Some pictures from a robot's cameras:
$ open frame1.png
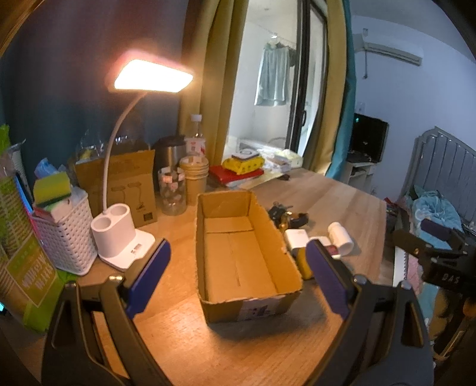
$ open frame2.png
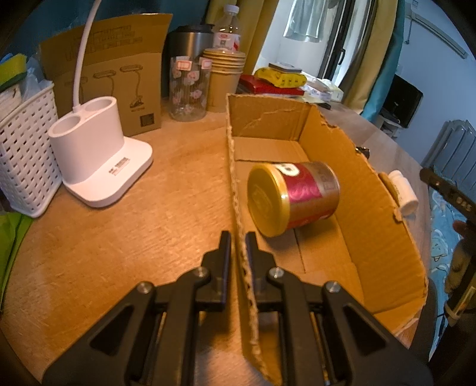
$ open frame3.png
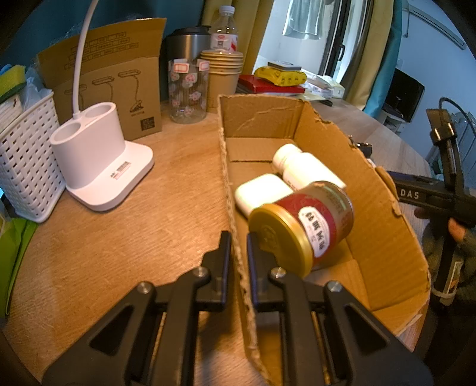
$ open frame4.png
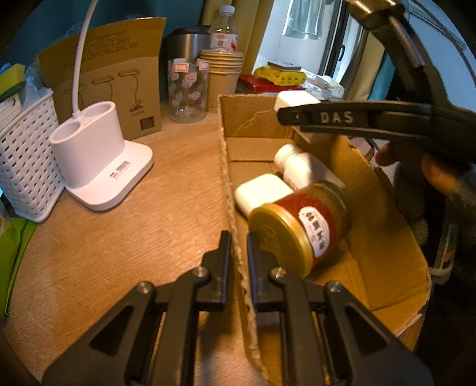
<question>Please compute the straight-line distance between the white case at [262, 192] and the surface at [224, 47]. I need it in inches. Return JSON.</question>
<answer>{"value_in": 12.6}</answer>
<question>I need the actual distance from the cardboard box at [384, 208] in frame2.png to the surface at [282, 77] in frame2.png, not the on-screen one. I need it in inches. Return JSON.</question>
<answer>{"value_in": 15.2}</answer>
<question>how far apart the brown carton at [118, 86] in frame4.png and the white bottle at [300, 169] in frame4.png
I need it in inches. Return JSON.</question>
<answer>{"value_in": 9.3}</answer>
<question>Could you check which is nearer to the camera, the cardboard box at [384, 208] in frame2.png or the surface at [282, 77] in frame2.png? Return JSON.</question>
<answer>{"value": "cardboard box at [384, 208] in frame2.png"}</answer>
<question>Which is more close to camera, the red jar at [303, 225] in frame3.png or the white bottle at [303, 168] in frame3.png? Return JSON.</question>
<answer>{"value": "red jar"}</answer>
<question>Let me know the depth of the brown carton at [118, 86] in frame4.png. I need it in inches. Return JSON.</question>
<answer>{"value_in": 6.6}</answer>
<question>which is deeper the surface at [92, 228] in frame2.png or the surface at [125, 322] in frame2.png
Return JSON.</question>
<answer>{"value": "surface at [92, 228] in frame2.png"}</answer>
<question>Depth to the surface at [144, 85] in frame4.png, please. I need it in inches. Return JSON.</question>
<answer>{"value_in": 7.5}</answer>
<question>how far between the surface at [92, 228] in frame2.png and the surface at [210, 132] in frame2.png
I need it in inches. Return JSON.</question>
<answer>{"value_in": 8.0}</answer>
